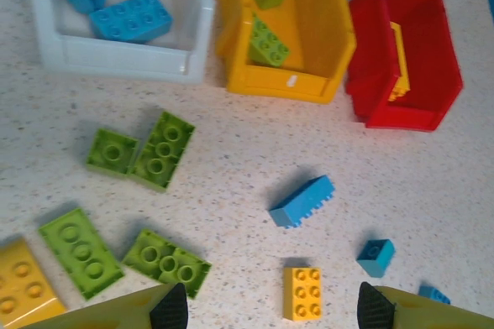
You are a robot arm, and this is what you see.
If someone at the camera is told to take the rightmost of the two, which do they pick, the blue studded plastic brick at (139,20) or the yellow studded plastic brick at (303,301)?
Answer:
the yellow studded plastic brick
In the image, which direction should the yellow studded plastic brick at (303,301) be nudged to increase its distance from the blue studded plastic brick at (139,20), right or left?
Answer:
right
